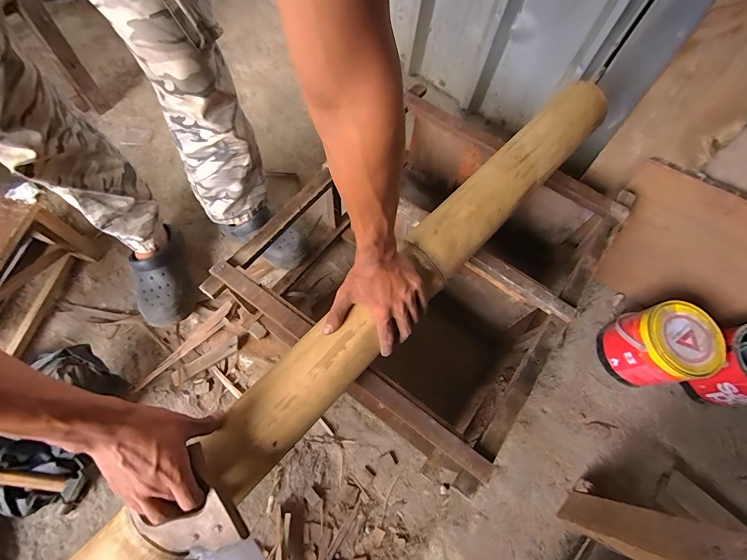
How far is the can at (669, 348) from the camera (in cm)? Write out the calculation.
Endpoints: (598, 356), (722, 332)
Physical size ≈ 27.2 cm
Apparent size = sqrt((722 - 598)^2 + (356 - 332)^2) = 126 px
Focal length ≈ 360 px
Distance = focal length * physical size / apparent size = 360 * 27.2 / 126 = 77.7 cm
